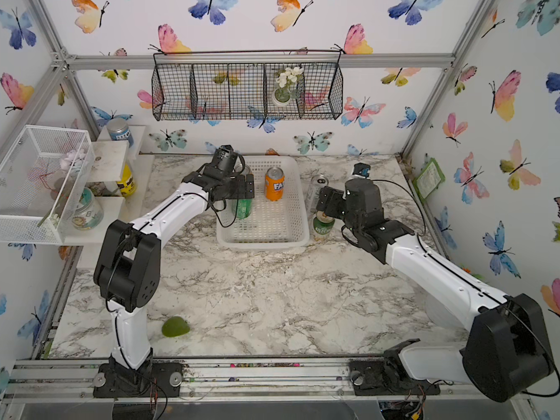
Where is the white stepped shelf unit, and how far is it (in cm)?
(134, 155), 102.1 cm
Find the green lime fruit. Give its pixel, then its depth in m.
(178, 324), 0.821 m
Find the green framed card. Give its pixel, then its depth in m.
(432, 175), 1.103 m
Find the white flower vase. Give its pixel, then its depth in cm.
(288, 80), 90.8 cm
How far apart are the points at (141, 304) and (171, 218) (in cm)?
15.4
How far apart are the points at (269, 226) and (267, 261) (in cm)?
12.5
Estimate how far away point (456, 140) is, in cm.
98.5
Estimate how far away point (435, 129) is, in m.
1.096
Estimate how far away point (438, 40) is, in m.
0.930
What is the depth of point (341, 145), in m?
1.215
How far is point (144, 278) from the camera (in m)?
0.498
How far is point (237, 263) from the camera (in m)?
0.952
